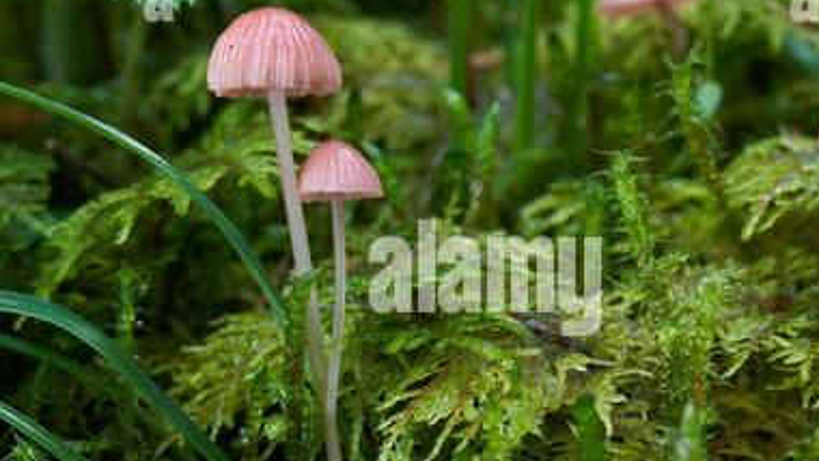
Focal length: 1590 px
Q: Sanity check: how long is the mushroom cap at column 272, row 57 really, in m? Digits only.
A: 0.011
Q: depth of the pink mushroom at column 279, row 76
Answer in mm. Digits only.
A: 141
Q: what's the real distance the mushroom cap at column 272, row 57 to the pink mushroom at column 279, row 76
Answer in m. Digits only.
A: 0.002
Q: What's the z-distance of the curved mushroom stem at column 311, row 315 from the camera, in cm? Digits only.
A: 15.0
